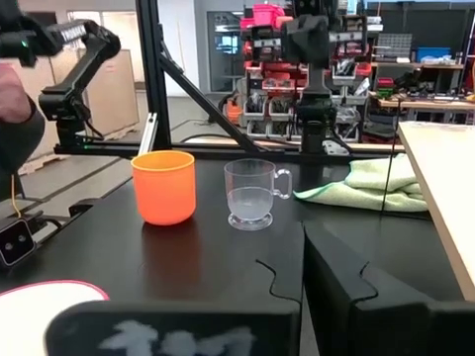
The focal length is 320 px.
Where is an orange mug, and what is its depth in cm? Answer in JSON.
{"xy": [164, 186], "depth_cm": 42.9}
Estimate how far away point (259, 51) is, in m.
0.529
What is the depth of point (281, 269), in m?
0.070
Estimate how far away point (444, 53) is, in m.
3.671
